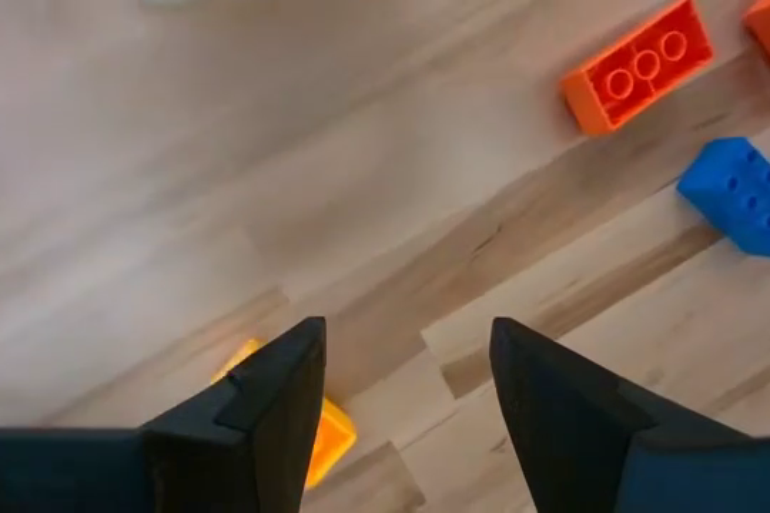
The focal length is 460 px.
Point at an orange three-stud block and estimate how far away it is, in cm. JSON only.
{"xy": [650, 61], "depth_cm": 21.3}
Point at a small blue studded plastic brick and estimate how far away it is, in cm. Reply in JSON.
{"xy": [749, 201], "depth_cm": 23.0}
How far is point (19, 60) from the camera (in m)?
0.184
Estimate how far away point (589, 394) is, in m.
0.069
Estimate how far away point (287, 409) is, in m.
0.074
